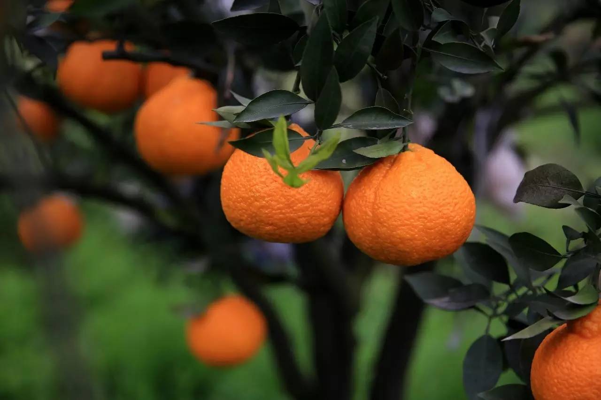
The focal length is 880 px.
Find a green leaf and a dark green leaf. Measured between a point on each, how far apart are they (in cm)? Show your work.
Green leaf: pixel (317, 58), depth ≈ 54.0 cm
Dark green leaf: pixel (257, 28), depth ≈ 57.8 cm
Offset across the image ≈ 4.7 cm
Depth offset = 57.8 − 54.0 = 3.8 cm
Straight-line distance = √(offset across the image² + depth offset²) = √(4.7² + 3.8²) = 6.0 cm
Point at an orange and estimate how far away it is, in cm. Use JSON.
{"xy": [409, 208], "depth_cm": 54.0}
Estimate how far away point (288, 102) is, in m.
0.551
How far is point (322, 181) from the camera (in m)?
0.557
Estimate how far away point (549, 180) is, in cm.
56.4
